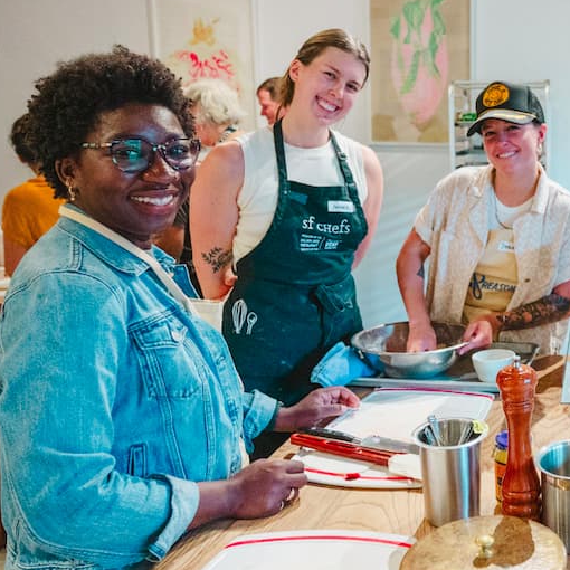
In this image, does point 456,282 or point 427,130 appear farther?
point 427,130

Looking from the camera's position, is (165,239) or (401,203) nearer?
(165,239)

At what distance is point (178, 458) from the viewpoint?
3.98ft

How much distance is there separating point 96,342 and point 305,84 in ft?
4.77

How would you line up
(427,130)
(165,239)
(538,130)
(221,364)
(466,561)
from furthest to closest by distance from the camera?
(427,130), (165,239), (538,130), (221,364), (466,561)

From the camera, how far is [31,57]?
17.7 ft

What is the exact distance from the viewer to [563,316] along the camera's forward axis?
7.04ft

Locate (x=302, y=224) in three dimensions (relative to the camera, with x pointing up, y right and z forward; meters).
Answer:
(0.18, 0.05, 2.30)

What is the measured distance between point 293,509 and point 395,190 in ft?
13.2

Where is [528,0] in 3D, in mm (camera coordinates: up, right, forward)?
(1710, 1463, 4782)

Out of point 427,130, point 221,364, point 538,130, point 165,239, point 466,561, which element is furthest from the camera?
point 427,130

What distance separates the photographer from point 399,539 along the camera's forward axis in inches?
44.8

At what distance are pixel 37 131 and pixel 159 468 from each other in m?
0.56

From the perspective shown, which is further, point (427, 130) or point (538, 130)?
point (427, 130)

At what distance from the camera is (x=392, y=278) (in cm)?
526

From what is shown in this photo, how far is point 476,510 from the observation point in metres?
1.16

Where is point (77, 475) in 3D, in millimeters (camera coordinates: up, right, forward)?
(-253, -276, 1039)

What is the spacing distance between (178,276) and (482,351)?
32.4 inches

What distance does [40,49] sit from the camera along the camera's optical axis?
5385 millimetres

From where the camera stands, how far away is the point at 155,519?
113 centimetres

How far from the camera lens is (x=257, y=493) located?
1.25 m

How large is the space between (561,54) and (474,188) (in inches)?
115

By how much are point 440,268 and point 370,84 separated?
2.92m
